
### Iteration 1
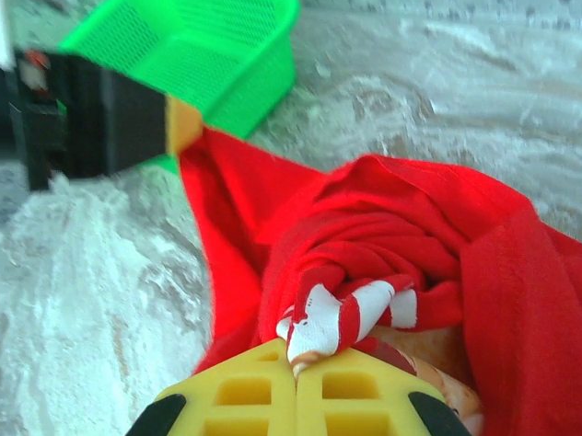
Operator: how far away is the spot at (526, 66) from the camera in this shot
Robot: Approx. 35.4 centimetres.
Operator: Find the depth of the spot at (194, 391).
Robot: Approx. 6.5 centimetres.
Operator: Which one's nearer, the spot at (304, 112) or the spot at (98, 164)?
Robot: The spot at (98, 164).
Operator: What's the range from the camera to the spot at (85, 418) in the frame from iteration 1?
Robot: Approx. 34.5 centimetres.
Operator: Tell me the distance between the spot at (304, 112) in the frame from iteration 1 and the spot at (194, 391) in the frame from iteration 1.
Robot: Approx. 40.0 centimetres.

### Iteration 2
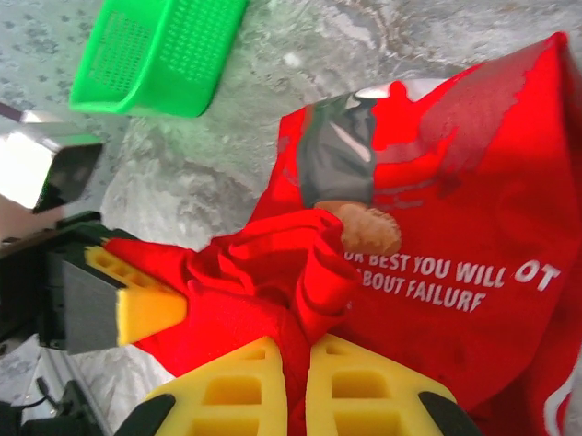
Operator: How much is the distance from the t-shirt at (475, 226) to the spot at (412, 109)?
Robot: Approx. 7.0 centimetres.
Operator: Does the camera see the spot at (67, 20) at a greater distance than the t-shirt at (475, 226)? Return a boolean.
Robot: True
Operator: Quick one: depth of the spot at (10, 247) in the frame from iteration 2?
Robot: Approx. 18.4 centimetres.
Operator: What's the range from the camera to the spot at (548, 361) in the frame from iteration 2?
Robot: Approx. 14.4 centimetres.
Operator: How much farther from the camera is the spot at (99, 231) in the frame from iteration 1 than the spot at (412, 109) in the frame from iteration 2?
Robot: 27.2 centimetres.
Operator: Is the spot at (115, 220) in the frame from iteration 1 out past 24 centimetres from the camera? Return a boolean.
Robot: True
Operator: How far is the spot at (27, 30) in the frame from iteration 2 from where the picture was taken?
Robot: Approx. 60.5 centimetres.
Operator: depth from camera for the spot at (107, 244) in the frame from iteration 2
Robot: Approx. 21.1 centimetres.
